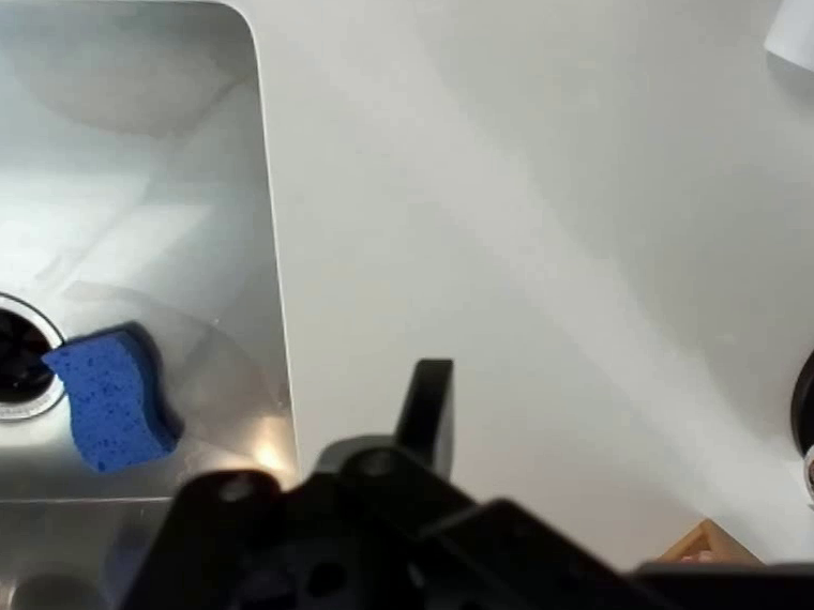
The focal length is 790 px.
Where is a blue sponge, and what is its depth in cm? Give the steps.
Location: (111, 403)
Endpoints: (69, 415), (161, 384)
Span in pixels = √((161 − 69)² + (415 − 384)²) = 97 px
Actual span ≈ 6.1 cm
Depth = focal length × actual span / span in pixels = 790 × 6.1 / 97 = 49.7 cm
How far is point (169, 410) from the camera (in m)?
0.514
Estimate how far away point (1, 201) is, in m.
0.451
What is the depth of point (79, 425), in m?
0.507
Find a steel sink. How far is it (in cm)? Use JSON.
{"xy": [146, 157], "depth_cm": 44.3}
